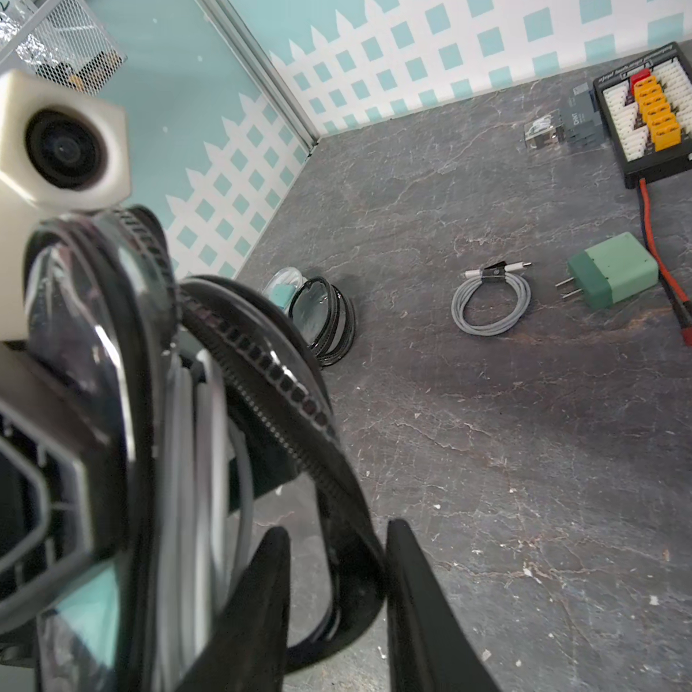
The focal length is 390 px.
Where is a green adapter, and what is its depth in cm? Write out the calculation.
Location: (615, 270)
Endpoints: (594, 245), (620, 300)
Size in the image = sqrt((620 - 594)^2 + (300 - 245)^2) = 61 px
True size: about 4.5 cm
Distance from the camera = focal length * true size / size in the image = 390 * 4.5 / 61 = 28.8 cm
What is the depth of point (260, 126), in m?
0.79
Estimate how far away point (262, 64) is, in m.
0.74
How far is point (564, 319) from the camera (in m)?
0.32
